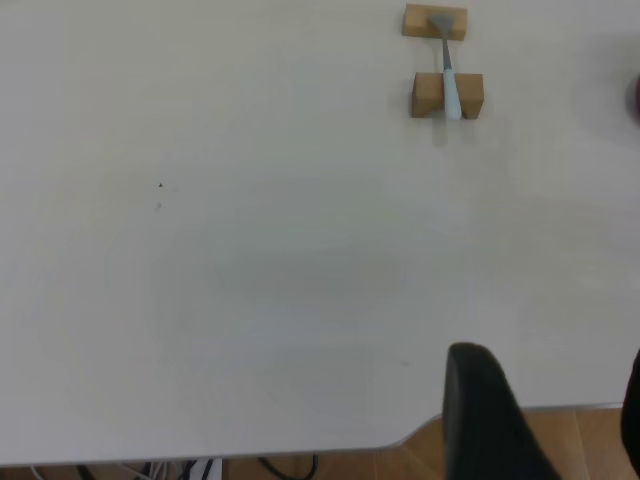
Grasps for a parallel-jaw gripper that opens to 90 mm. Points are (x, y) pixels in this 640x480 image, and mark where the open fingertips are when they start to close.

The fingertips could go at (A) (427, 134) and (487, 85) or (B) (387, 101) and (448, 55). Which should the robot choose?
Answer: A

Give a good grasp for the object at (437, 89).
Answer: [[398, 101], [490, 120]]

